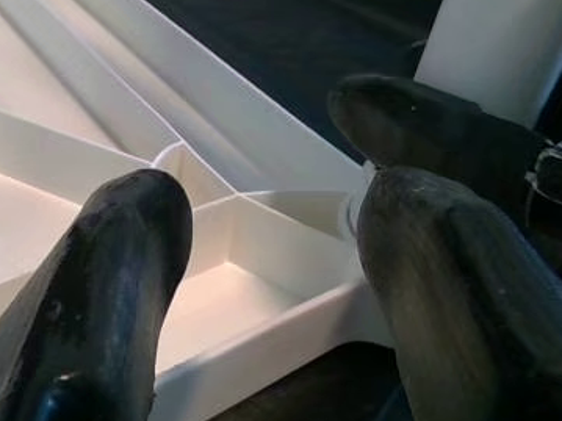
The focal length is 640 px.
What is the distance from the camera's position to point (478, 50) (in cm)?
17.9

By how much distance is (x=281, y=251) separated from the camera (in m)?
0.212

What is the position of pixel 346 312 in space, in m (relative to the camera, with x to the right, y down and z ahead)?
(0.020, 0.031, 0.200)

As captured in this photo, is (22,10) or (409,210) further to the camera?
(22,10)

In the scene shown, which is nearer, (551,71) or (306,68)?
(551,71)

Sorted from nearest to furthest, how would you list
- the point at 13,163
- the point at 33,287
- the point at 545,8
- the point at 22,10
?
1. the point at 33,287
2. the point at 545,8
3. the point at 13,163
4. the point at 22,10

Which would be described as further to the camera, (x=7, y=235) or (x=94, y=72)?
(x=94, y=72)

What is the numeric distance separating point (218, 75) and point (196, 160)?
0.065 m

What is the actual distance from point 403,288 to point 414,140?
10.2 cm

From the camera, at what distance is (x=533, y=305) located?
6.6 cm

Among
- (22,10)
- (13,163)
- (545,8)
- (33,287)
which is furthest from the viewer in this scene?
(22,10)

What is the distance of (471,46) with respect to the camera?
180 millimetres

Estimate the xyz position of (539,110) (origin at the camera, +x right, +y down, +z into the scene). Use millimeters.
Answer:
(72, -28, 183)

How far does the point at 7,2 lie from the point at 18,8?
15 mm

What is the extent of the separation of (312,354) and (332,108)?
76mm

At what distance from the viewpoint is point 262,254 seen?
215 mm

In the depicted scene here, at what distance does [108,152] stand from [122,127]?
5.2cm

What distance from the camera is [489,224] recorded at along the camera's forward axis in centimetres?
7.6

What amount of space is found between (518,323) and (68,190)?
19.3 centimetres

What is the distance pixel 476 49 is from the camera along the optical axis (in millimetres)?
179

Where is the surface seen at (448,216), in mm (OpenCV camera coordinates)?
(20, 1, 78)

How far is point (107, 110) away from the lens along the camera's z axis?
0.916 ft

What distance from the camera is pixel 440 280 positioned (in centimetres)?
7.5
